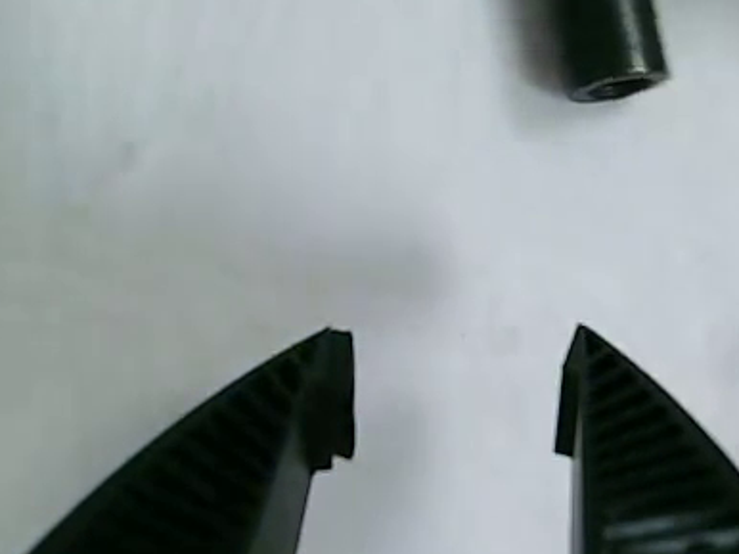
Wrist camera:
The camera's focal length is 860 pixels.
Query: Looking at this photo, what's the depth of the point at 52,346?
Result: 16.4 centimetres
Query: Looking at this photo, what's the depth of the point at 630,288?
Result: 16.3 centimetres
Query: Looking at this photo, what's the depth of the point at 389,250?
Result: 16.4 centimetres
